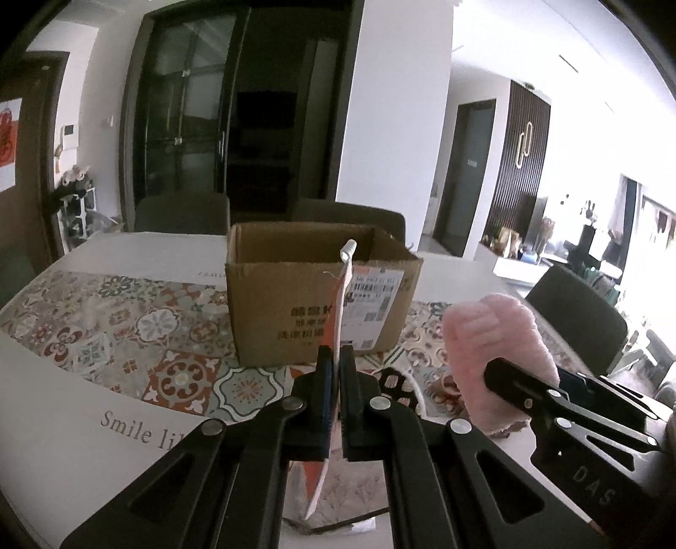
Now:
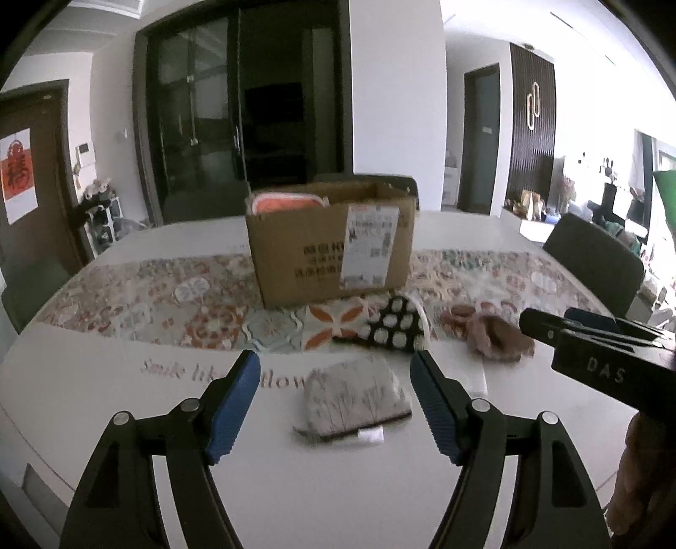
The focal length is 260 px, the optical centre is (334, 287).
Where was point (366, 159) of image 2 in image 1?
[351, 180]
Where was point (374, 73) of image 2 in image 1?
[373, 95]
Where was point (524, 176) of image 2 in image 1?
[504, 213]
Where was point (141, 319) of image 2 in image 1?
[100, 355]
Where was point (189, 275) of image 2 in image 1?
[155, 304]
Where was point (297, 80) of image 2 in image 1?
[293, 91]
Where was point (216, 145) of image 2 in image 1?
[200, 146]
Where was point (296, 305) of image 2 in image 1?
[275, 365]
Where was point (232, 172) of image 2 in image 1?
[212, 177]
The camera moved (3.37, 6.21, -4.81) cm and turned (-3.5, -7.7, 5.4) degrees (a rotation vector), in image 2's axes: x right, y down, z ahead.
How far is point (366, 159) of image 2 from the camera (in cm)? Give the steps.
Same point in image 1: (351, 180)
Lens distortion: too large to triangulate
Depth by eye ≈ 145.3 cm
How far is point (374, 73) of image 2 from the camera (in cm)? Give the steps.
Same point in image 1: (373, 95)
Lens distortion: too large to triangulate
Depth by eye ≈ 113.9 cm
